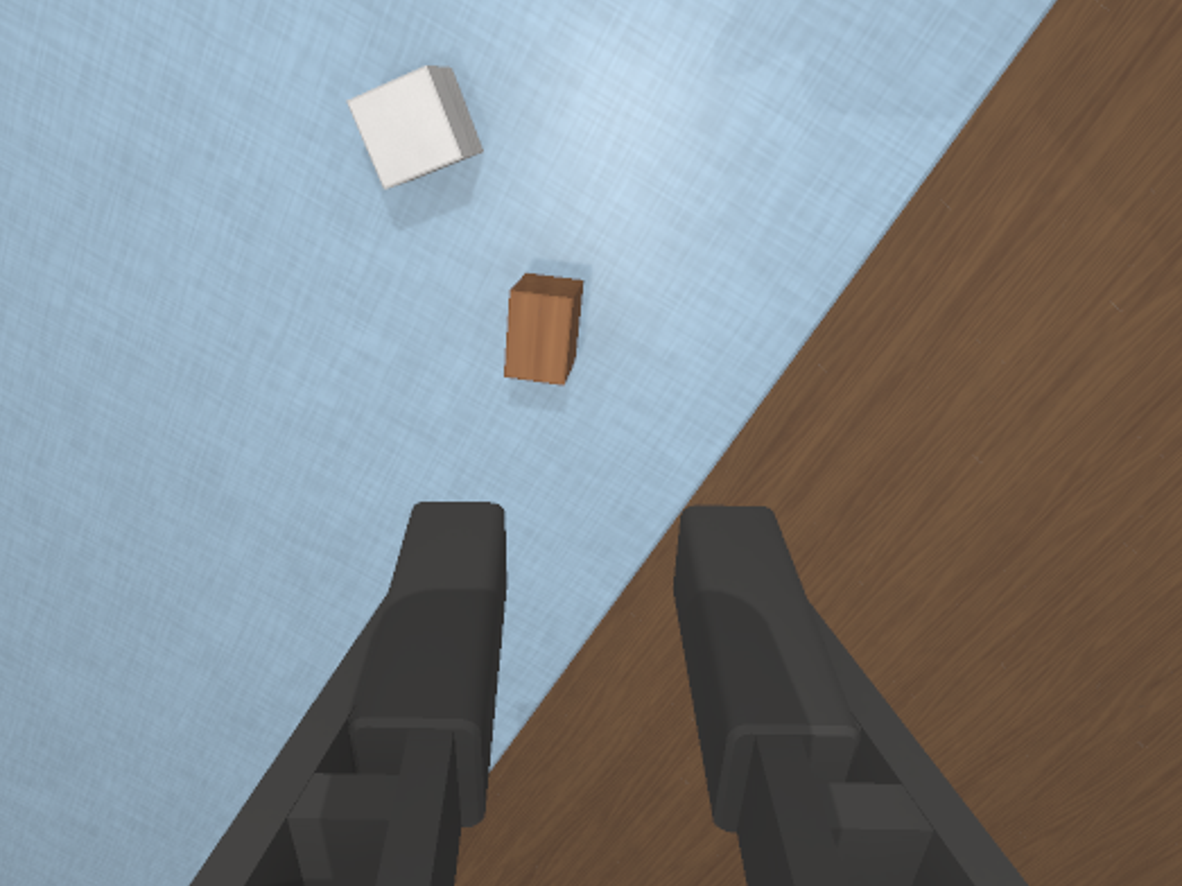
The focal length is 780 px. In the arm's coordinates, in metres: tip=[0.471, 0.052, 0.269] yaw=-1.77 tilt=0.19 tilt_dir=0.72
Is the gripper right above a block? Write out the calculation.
Block: at (543, 328)
Going straight down, the gripper lands at: (667, 216)
Offset right in the image ~ -0.045 m
Offset up in the image ~ -0.040 m
Image right, in the arm's axes = (cos(yaw), sin(yaw)) = (cos(-1.77), sin(-1.77)) = (-0.198, -0.980)
Image up, in the arm's axes = (-sin(yaw), cos(yaw)) = (0.980, -0.198)
Move = offset right * image right + offset up * image up = -0.045 * (-0.198, -0.980) + (-0.040) * (0.980, -0.198) = (-0.030, 0.052) m
Target = tip + move = (0.471, 0.052) + (-0.030, 0.052) = (0.441, 0.104) m
Length of the move = sqrt((-0.030)**2 + 0.052**2) = 0.060 m
Lined up (within 0.02 m)? 0.060 >= 0.02, so no
